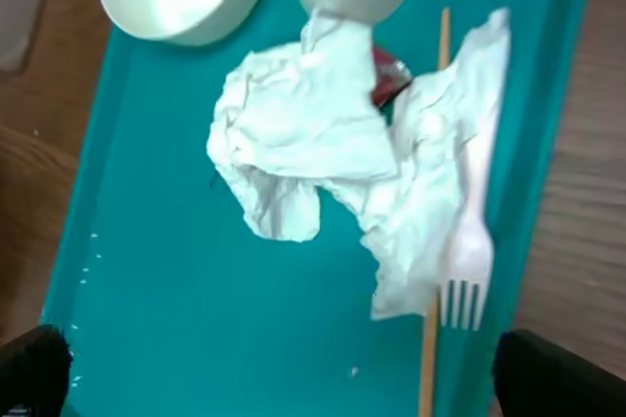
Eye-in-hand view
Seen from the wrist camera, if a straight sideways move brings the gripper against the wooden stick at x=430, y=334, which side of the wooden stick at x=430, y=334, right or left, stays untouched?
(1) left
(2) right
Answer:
(2) right
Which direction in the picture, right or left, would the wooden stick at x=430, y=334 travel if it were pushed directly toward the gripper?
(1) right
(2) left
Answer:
(2) left
